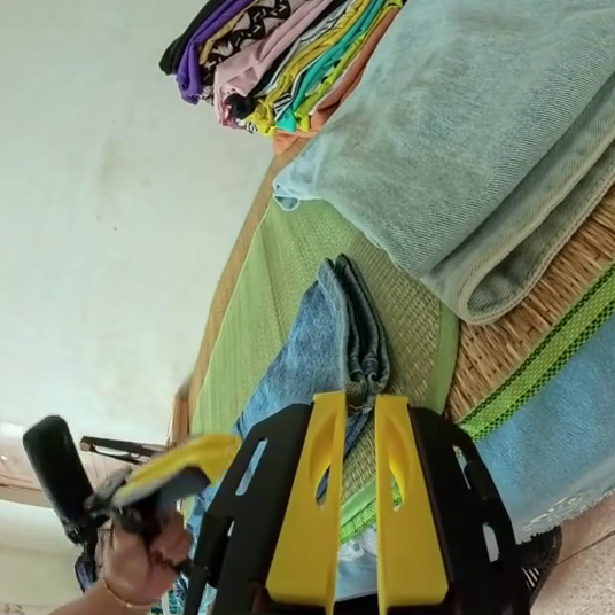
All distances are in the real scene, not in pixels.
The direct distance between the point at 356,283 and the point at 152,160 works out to 105.5 centimeters.
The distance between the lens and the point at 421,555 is 5.1 centimeters.
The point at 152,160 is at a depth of 103.3 centimeters.
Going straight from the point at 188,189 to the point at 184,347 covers 71.9 centimeters.
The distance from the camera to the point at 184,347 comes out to 149.4 centimeters.
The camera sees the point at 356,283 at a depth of 30.6 centimeters.
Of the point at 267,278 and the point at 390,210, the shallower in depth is the point at 390,210.
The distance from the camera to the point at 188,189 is 112.3 centimeters.
